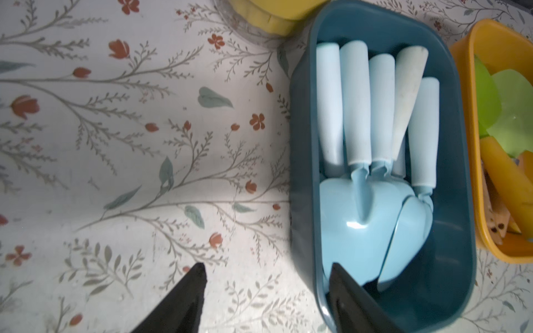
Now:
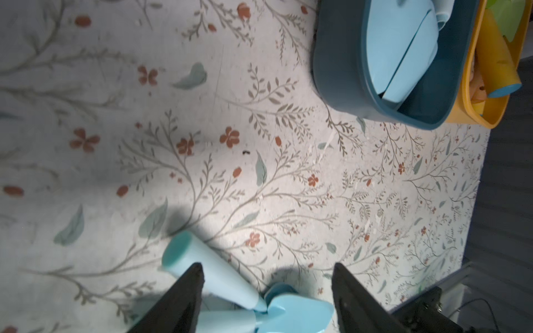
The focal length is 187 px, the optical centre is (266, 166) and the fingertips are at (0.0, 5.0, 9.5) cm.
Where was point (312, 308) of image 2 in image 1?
out of view
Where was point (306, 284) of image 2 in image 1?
out of view
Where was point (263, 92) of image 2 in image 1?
[244, 302]
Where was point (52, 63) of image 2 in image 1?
out of view
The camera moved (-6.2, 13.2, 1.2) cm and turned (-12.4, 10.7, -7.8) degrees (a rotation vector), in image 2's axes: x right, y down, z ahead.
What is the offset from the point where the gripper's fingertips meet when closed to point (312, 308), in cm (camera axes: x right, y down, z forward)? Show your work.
In image 1: out of view, so can't triangulate
Estimated depth ≈ 20.1 cm
Right of the camera ≈ 5.0 cm
Down from the camera ≈ 14.4 cm
From the fingertips = (right, down, depth) − fingertips = (5.0, 14.4, 20.1) − (0.0, 5.0, 9.5) = (5.0, 9.4, 10.6) cm
If I closed now, would that point be between the fingertips? no
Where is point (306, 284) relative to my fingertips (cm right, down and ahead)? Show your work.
In image 1: out of view, so can't triangulate
Estimated depth ≈ 23.1 cm
Right of the camera ≈ 5.0 cm
Down from the camera ≈ 13.7 cm
From the fingertips = (right, down, depth) − fingertips = (5.0, 13.7, 23.1) − (0.0, 5.0, 9.5) = (5.0, 8.7, 13.6) cm
If I closed now, would that point be between the fingertips? no
